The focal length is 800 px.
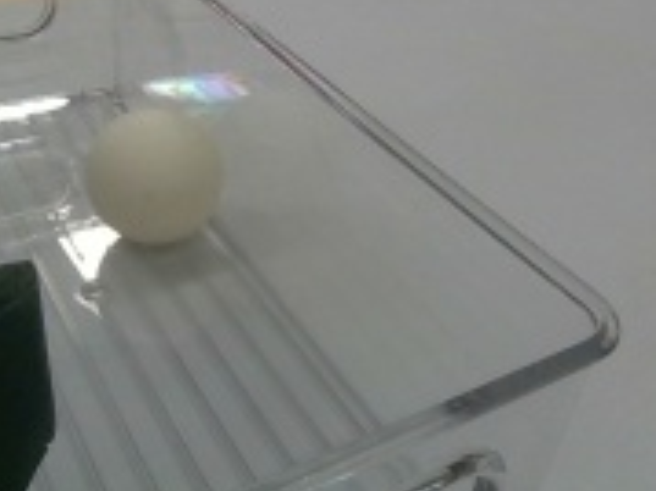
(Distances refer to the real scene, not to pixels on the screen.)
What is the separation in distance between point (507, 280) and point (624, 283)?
12.8 centimetres

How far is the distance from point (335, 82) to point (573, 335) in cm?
24.4

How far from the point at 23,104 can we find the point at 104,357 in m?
0.147

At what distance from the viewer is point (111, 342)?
21.8 cm

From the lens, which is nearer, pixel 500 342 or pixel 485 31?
pixel 500 342

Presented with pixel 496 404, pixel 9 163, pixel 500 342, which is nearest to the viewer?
pixel 496 404

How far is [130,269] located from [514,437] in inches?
5.85

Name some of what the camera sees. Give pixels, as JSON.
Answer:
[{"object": "clear bin", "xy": [295, 408]}]

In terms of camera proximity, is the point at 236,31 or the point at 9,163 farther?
the point at 9,163

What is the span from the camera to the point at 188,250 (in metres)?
0.252

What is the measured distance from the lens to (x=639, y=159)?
323 millimetres

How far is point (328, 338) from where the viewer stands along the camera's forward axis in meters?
0.224

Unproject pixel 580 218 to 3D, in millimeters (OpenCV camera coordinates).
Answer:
(91, -10, 285)

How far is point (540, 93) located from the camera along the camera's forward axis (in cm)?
36.5

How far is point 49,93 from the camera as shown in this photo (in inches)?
12.67

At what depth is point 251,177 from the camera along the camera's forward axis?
0.772 feet

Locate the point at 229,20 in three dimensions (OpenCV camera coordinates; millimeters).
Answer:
(-27, -61, 217)

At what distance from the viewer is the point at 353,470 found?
101 mm
